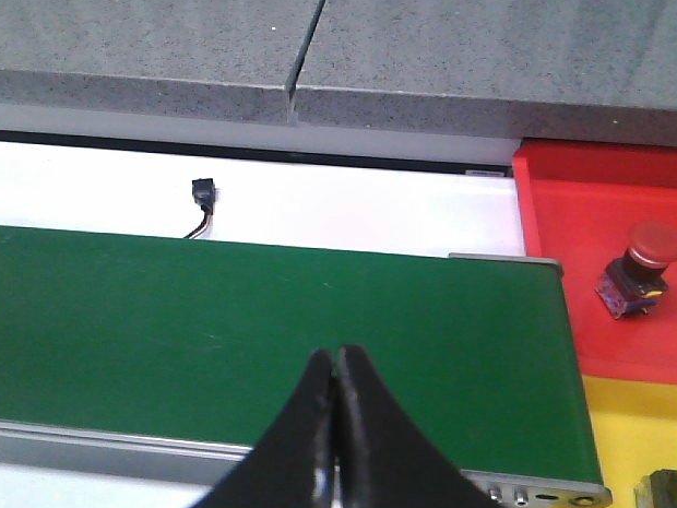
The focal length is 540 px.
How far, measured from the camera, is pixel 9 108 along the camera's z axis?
565 millimetres

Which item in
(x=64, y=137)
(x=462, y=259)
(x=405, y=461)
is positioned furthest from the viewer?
(x=64, y=137)

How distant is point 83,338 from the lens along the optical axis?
346mm

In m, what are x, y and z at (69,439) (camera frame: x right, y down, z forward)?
(-0.155, 0.107, 0.313)

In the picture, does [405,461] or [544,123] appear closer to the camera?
[405,461]

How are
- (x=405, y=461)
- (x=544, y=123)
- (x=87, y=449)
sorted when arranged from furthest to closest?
(x=544, y=123)
(x=87, y=449)
(x=405, y=461)

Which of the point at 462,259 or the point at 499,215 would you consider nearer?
the point at 462,259

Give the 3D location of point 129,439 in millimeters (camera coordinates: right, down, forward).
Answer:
(-118, 104, 307)

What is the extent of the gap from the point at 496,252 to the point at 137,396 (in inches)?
12.45

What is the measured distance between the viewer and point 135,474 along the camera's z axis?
0.354 m

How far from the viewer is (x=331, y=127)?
0.528 m

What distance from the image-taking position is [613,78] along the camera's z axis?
49.0 centimetres

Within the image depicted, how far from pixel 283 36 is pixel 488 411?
0.417 meters

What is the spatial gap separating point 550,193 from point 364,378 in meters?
0.483

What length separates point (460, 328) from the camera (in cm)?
34.7

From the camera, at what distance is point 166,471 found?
34.1 centimetres

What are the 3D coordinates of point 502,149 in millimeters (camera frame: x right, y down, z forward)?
(161, -103, 528)

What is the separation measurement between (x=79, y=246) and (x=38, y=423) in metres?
0.134

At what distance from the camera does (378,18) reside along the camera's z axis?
1.889 feet

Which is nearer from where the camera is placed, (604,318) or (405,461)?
(405,461)

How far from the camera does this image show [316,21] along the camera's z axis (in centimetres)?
57.6

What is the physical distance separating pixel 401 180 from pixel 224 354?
0.284m

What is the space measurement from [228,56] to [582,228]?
37.3 cm
